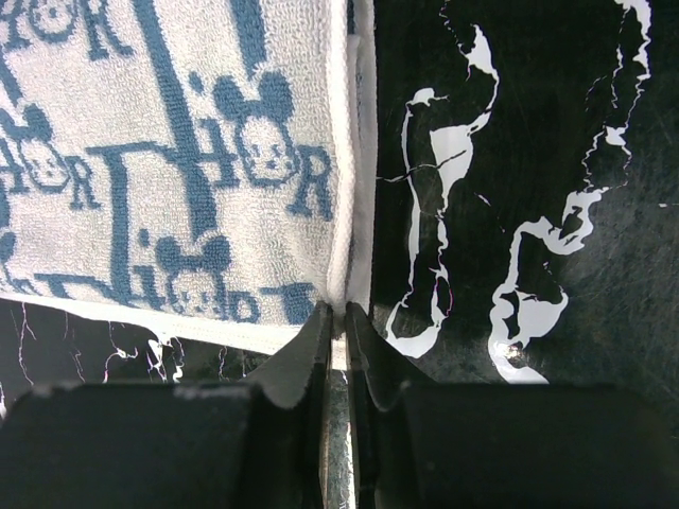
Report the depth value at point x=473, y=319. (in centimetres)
14.8 centimetres
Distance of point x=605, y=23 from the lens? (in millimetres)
111 millimetres
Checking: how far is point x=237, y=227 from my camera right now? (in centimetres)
15.1 centimetres
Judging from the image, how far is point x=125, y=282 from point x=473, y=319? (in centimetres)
13.8 centimetres
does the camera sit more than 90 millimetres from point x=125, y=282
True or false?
true
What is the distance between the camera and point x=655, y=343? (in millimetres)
129 millimetres
